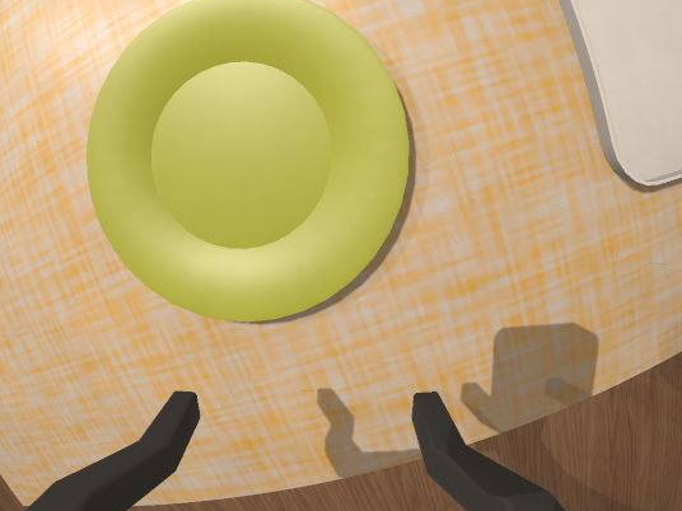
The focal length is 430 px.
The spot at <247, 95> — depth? It's 22.2 centimetres away.
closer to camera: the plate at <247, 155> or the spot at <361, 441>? The plate at <247, 155>, I think.
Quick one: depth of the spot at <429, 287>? 24.7 centimetres.
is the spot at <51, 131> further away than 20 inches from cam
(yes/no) no
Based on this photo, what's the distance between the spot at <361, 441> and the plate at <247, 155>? roughly 20.0 centimetres
